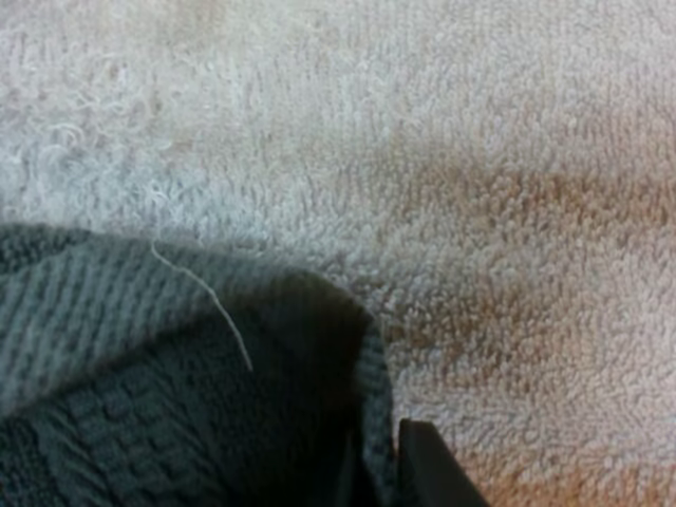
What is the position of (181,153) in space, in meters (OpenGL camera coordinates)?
(-0.035, 0.023, -0.136)

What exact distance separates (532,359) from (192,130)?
0.09 meters

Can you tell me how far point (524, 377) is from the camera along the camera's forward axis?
14.0 centimetres

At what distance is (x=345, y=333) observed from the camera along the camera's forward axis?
0.403 feet

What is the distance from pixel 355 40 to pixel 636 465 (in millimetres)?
111

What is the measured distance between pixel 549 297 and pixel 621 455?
3.8cm

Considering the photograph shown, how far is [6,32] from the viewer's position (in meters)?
0.14

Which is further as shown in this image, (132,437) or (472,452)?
(472,452)

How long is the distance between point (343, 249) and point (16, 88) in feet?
0.25

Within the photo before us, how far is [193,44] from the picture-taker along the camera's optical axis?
14.0 cm

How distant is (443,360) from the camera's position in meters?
0.14

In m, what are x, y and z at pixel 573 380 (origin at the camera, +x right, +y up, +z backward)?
(0.049, -0.026, -0.141)

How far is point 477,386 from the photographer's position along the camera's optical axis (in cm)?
14.0

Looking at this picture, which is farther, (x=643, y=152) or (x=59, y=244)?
(x=643, y=152)

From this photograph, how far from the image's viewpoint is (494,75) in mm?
146

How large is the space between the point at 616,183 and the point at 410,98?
49 millimetres

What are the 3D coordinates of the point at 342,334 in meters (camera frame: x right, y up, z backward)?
(-0.001, -0.014, -0.122)

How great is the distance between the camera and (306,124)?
0.14 meters

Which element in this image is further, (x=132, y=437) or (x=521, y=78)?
(x=521, y=78)

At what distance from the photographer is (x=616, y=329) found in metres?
0.14

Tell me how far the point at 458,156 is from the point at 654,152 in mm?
44
